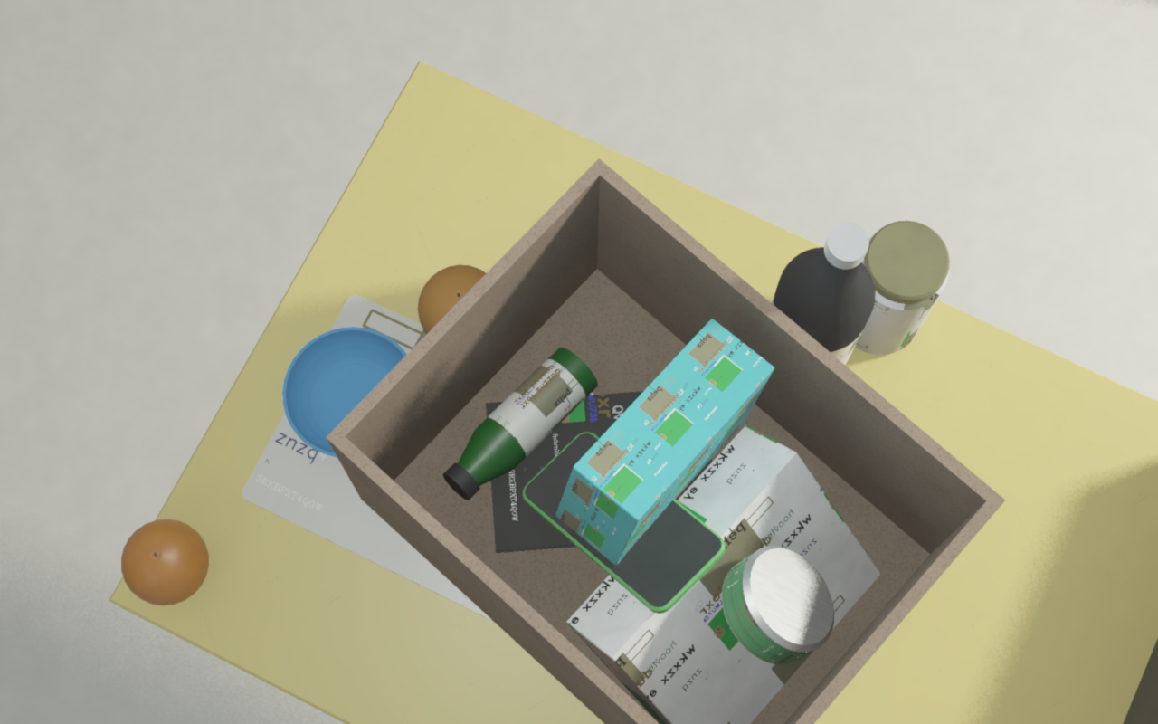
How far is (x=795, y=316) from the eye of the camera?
4.465 feet

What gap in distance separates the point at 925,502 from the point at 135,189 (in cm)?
126.8

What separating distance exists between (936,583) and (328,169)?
1.101m

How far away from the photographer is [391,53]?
2.339m

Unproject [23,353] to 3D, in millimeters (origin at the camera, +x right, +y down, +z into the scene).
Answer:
(-696, -11, 2223)

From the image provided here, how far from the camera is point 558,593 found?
4.894ft

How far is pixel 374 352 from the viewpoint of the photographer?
1541 millimetres

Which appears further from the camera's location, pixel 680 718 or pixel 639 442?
pixel 680 718

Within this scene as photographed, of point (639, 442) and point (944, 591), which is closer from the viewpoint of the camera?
point (639, 442)

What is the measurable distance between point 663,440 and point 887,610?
231 millimetres

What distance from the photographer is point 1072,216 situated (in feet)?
7.462

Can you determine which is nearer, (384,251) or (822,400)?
(822,400)

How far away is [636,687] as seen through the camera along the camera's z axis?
134.6cm

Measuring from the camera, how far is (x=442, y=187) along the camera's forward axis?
5.251 feet

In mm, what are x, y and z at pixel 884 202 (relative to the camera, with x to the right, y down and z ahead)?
(393, -205, 2280)

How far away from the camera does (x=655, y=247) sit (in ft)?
4.603

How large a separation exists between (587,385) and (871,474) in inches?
9.58

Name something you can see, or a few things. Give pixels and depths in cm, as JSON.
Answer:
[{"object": "box", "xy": [696, 633], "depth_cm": 135.3}]
